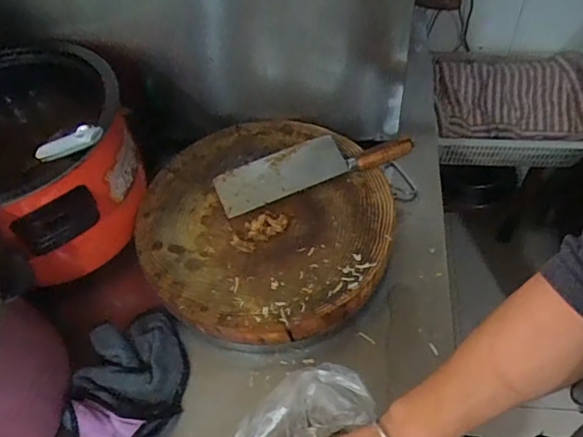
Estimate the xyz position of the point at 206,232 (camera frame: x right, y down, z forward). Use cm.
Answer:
(-12.5, 2.1, 74.6)

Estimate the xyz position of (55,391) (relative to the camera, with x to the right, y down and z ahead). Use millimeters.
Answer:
(-303, 223, 651)

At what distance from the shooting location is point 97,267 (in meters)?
0.774

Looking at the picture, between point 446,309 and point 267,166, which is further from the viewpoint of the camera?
point 267,166

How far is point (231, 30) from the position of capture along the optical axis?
31.16 inches

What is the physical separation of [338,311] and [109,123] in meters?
0.393

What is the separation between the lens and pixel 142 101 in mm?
905

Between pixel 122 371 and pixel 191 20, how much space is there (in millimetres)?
519

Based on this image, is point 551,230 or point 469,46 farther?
point 551,230

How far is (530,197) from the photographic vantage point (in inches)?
56.56

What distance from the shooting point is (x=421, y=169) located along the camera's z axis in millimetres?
885

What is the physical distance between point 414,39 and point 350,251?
0.686 meters

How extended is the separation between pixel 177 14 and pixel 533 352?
664 mm

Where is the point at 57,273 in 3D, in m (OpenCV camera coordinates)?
(-0.346, 0.082, 0.754)

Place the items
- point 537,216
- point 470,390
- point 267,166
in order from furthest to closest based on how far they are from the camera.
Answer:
point 537,216 → point 267,166 → point 470,390

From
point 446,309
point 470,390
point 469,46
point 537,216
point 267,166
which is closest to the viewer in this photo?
point 470,390

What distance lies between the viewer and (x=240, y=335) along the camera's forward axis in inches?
26.05

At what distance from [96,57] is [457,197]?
110.7 cm

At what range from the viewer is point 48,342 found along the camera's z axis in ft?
2.218

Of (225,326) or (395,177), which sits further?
(395,177)

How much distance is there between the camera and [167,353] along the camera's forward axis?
0.677m

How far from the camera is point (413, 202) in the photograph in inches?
33.52

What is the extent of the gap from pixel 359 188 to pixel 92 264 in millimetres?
422
